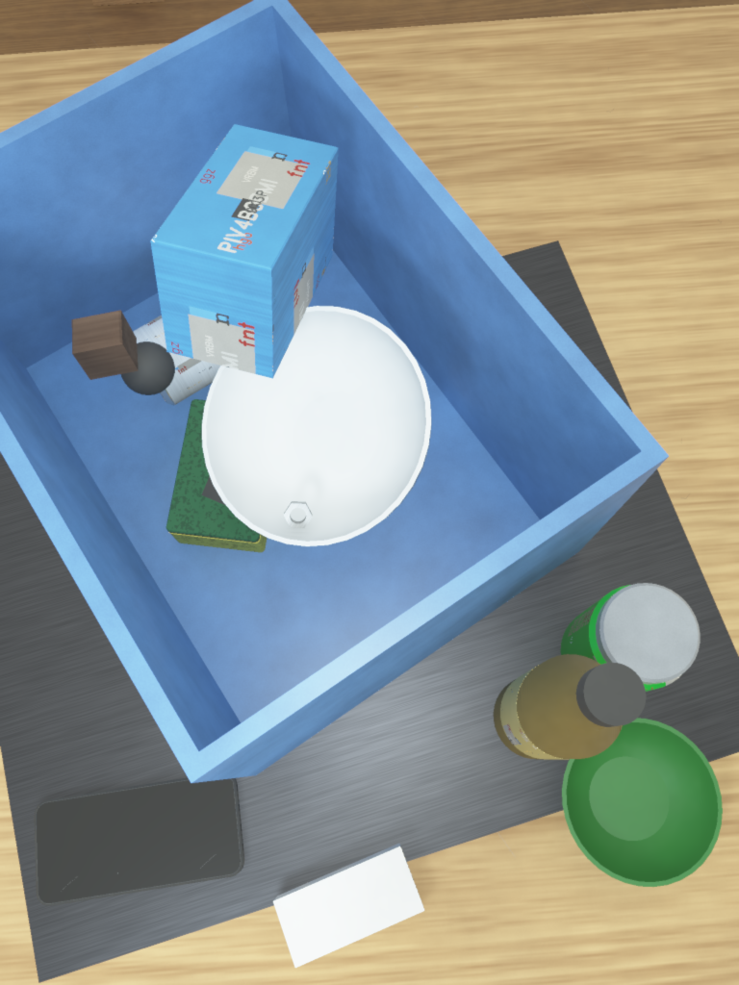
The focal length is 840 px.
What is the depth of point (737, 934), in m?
0.584
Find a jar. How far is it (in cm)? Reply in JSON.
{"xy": [638, 633], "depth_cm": 53.1}
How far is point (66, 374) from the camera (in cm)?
71.7
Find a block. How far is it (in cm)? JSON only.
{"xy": [104, 344], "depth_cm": 57.4}
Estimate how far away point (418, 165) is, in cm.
51.6
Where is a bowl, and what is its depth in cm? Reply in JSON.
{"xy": [644, 805], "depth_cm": 60.6}
